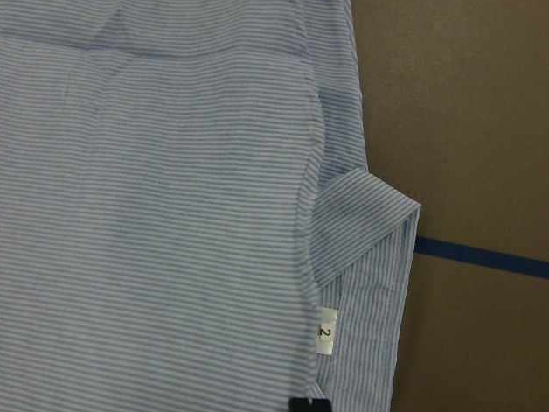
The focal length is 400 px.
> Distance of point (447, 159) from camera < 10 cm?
Nope
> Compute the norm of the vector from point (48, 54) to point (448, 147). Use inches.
9.6 in
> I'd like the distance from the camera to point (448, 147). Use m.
0.240 m
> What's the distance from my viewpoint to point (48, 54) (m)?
0.239 m
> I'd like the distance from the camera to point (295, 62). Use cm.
22.8 cm
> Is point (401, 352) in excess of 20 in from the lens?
Nope
